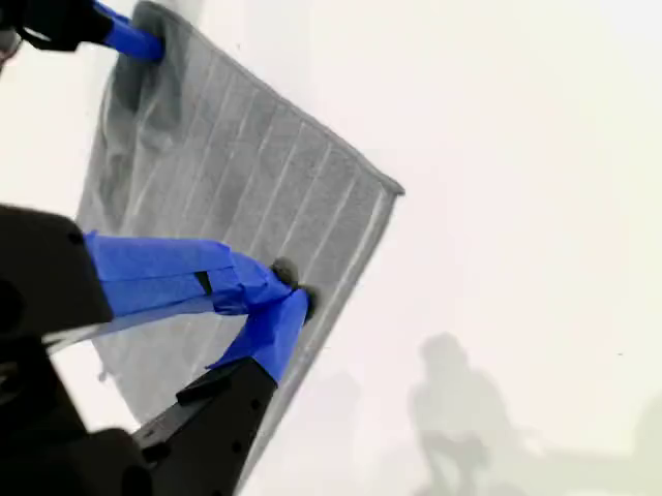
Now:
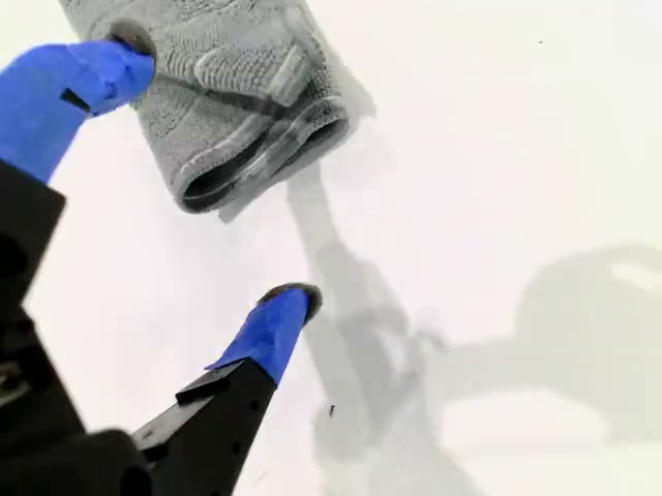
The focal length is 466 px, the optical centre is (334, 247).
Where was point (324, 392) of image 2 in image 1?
out of view
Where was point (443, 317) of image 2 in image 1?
out of view
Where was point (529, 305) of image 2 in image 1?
out of view
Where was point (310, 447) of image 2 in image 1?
out of view
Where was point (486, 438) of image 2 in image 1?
out of view
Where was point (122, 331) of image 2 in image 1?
out of view
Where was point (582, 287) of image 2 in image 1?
out of view
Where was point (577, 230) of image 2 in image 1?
out of view
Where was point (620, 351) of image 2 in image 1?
out of view
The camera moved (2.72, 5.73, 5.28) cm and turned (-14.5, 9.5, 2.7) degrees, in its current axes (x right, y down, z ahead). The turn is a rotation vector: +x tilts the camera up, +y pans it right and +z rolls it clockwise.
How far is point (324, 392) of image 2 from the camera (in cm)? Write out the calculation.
In image 1: out of view, so can't triangulate
Depth by eye ≈ 19.2 cm
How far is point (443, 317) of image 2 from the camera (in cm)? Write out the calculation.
In image 1: out of view, so can't triangulate
Depth by eye ≈ 17.1 cm
